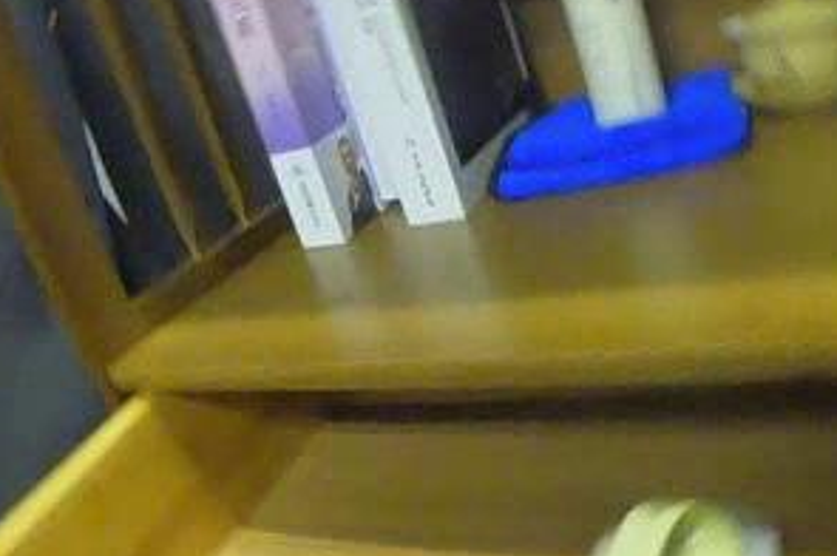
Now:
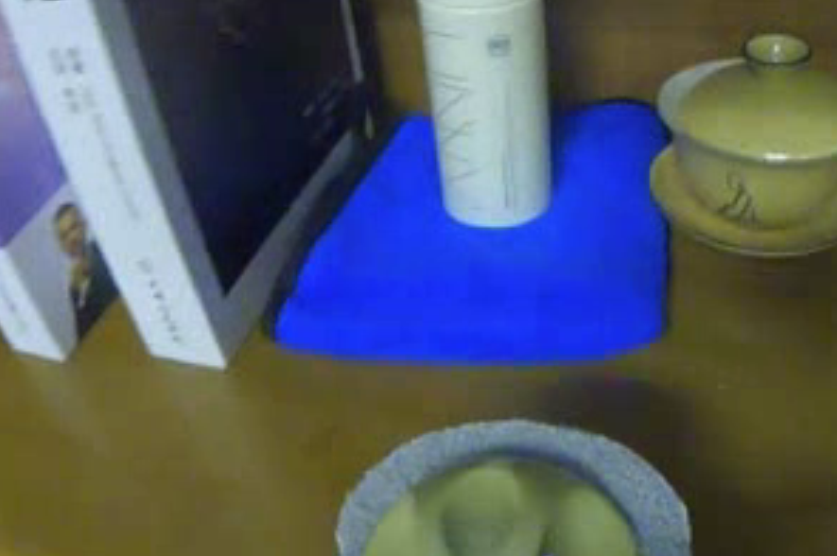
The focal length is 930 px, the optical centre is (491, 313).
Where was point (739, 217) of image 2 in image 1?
[789, 83]
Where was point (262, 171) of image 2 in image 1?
[473, 110]
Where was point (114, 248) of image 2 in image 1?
[385, 140]
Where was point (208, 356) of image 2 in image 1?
[453, 211]
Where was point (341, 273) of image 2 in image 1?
[537, 148]
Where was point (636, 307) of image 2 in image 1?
[736, 124]
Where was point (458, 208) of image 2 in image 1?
[604, 115]
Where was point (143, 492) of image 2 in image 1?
[425, 268]
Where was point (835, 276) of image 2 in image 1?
out of view
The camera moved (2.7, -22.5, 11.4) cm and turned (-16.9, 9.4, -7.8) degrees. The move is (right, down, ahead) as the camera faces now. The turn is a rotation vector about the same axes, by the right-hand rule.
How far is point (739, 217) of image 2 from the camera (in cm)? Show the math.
Same point in image 1: (789, 83)
Lens distortion: too large to triangulate
Estimated depth ≈ 33.2 cm
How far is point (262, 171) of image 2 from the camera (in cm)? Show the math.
Same point in image 1: (473, 110)
Lens distortion: too large to triangulate
Estimated depth ≈ 33.3 cm
